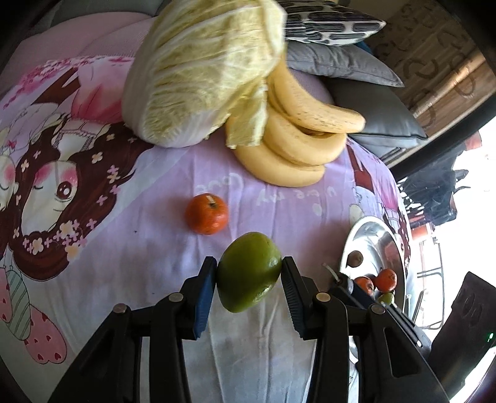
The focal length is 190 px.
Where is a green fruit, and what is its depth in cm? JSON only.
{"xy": [248, 270], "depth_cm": 10.5}
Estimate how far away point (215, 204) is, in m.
0.16
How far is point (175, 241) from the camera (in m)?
0.16
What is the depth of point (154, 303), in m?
0.13
